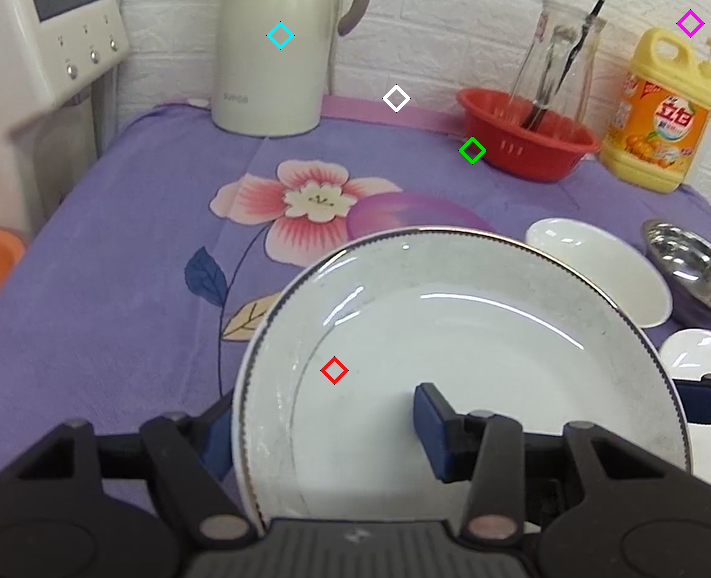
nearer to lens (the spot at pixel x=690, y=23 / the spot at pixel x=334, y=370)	The spot at pixel x=334, y=370.
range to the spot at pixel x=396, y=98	585 mm.
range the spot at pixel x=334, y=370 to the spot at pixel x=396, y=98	519 mm.
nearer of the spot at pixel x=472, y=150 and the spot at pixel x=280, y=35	The spot at pixel x=280, y=35.
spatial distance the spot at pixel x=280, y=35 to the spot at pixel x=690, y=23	640 mm.
